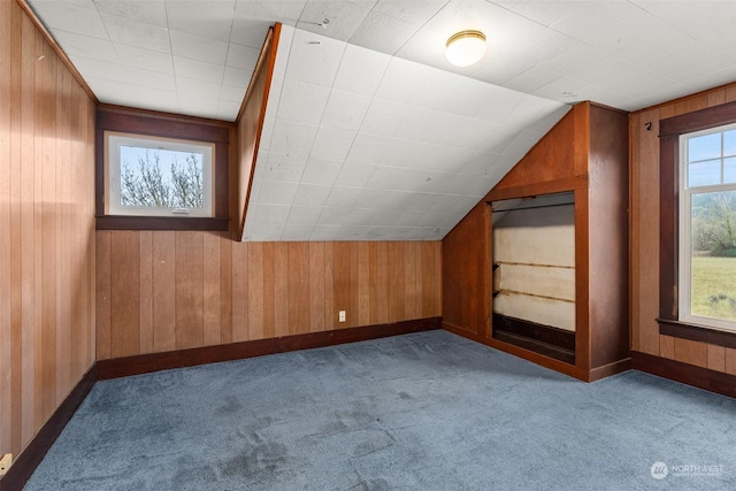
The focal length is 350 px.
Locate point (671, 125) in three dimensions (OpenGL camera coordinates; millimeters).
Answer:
(2365, 933, -2740)

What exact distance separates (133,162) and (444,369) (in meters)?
3.16

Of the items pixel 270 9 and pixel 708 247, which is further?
pixel 708 247

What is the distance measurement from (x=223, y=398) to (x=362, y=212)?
193cm

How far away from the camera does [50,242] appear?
1.93 m

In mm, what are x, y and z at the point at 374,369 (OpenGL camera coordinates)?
(54, -1060, -2998)

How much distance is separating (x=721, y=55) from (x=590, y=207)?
1.11m

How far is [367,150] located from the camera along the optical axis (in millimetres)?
2656

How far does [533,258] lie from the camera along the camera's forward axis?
3857 millimetres

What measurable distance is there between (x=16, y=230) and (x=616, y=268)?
387 cm

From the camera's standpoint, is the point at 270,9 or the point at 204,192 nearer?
the point at 270,9

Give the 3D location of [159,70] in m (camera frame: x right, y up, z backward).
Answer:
(-1.35, 1.13, -2.27)

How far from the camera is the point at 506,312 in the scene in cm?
420

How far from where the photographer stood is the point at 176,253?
305 centimetres

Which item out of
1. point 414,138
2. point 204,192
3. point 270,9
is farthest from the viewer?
point 204,192

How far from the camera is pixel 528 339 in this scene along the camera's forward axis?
152 inches

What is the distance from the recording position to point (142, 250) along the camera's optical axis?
294cm

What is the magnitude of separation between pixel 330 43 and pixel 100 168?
7.17 feet

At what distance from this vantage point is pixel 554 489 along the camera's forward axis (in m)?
1.56

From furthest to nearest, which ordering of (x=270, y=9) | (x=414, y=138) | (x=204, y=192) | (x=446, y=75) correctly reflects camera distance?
(x=204, y=192) → (x=414, y=138) → (x=446, y=75) → (x=270, y=9)

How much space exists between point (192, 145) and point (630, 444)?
150 inches

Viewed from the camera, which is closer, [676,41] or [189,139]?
[676,41]

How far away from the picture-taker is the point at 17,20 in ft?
5.17
